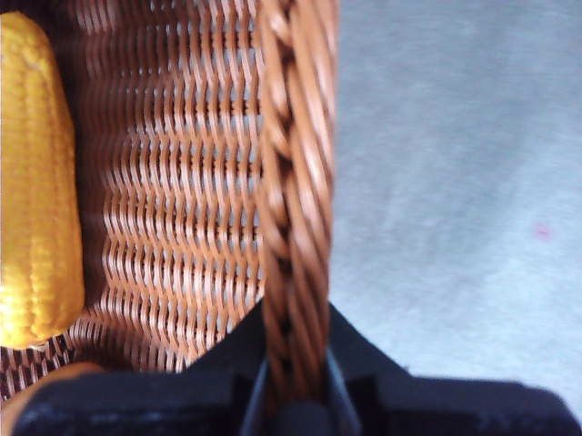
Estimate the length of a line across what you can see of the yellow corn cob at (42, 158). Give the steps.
True size ≈ 15.1 cm
Opposite edges: (42, 30), (42, 344)
Size in pixels = 344 - 30 = 314 px
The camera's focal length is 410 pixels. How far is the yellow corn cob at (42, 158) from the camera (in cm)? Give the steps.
Depth = focal length · true size / size in pixels = 410 · 15.1 / 314 = 19.7 cm
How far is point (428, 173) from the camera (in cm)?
28.0
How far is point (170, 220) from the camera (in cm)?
19.3
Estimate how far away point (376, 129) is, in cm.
28.2
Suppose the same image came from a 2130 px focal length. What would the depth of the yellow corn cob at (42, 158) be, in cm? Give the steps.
Depth = focal length · true size / size in pixels = 2130 · 15.1 / 314 = 102.4 cm
